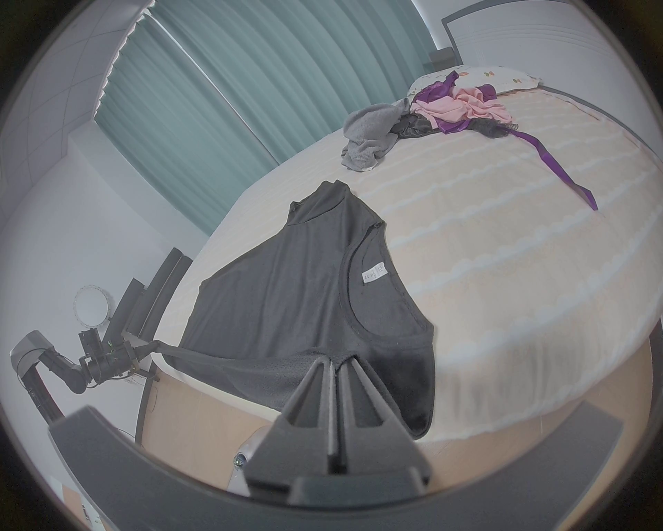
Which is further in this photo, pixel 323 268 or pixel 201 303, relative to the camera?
pixel 201 303

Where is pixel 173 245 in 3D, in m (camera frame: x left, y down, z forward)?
(2.082, -0.271, 1.878)

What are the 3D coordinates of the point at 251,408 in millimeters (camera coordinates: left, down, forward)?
(113, 202, 199)

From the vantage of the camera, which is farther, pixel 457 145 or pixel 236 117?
pixel 236 117

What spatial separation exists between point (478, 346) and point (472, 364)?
0.050 feet

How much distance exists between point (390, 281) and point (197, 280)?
774 mm

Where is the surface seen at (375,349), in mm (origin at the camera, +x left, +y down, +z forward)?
(-43, 82, 163)

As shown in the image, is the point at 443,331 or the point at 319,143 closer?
the point at 443,331

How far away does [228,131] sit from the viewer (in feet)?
4.265

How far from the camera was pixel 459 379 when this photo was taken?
4.36 inches

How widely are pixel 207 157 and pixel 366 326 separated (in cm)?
223.4

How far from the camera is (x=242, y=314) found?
1.030 ft

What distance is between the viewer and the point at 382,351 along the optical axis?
0.158m

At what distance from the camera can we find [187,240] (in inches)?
81.66

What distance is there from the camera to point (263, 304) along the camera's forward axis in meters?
0.297

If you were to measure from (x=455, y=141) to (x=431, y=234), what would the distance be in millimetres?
293

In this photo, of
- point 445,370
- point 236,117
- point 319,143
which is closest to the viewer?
point 445,370

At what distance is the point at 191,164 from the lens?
4.973ft

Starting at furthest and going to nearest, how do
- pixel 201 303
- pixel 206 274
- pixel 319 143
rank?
1. pixel 319 143
2. pixel 206 274
3. pixel 201 303

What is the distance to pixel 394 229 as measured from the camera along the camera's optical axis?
248 mm

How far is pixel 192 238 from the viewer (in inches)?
84.54

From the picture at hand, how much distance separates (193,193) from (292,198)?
2160 millimetres

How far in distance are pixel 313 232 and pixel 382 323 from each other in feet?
0.751
